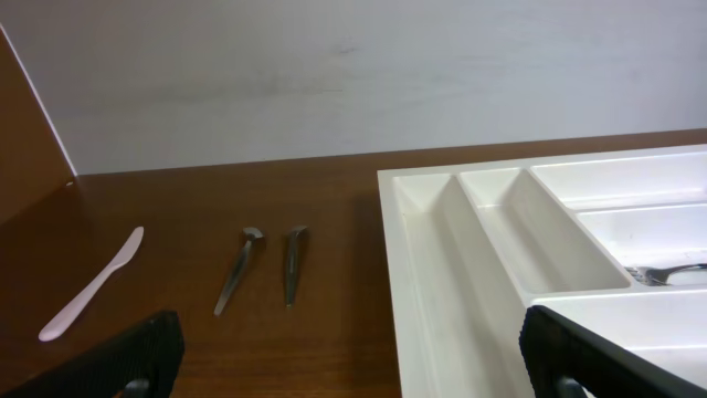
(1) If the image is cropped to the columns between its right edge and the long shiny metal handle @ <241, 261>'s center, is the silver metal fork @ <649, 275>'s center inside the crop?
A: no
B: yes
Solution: B
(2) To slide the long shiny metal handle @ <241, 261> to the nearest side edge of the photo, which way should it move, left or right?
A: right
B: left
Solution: B
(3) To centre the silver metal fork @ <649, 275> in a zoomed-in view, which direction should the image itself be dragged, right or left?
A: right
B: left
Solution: B
